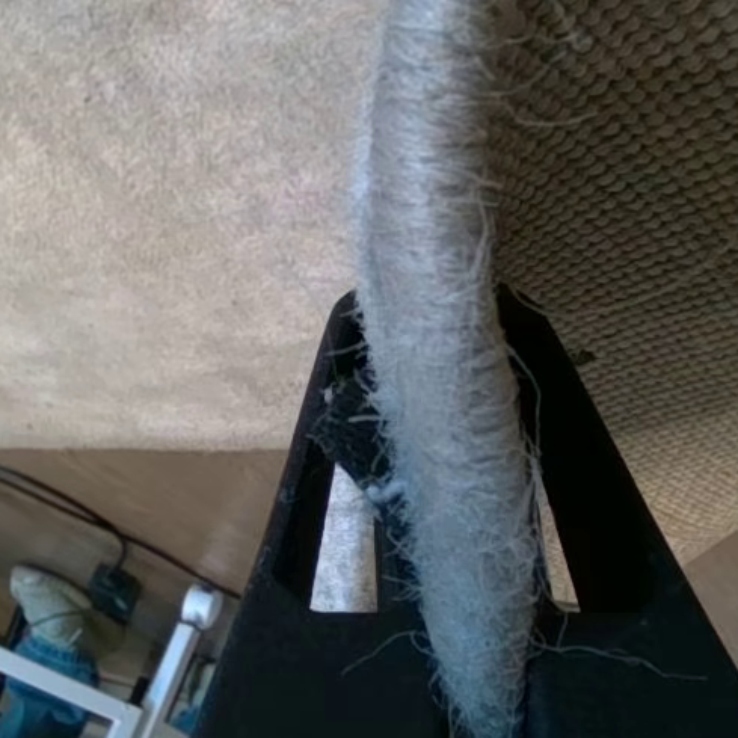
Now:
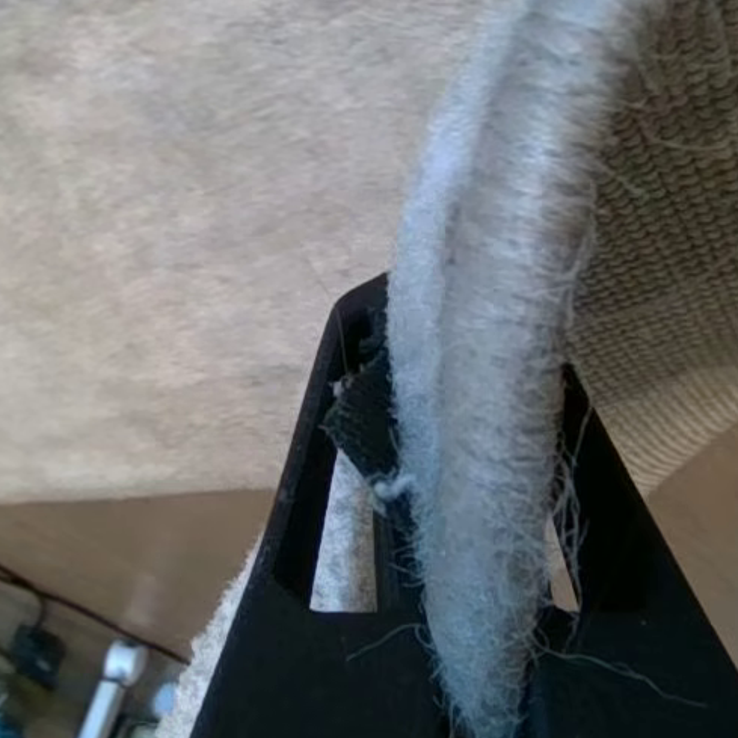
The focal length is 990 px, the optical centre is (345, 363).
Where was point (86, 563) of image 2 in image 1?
[171, 510]
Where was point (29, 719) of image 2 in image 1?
[102, 652]
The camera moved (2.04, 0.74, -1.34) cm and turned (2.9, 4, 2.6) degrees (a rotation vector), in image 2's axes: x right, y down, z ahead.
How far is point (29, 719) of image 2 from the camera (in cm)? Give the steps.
Match in image 1: (102, 652)
Lens distortion: small
Without the rotation = (102, 652) rotated by (-2.9, -4, -2.6) degrees = (38, 726)
Shift in x = 38 - 29 = 9 px, too small to triangulate
Estimated depth ≈ 155.6 cm
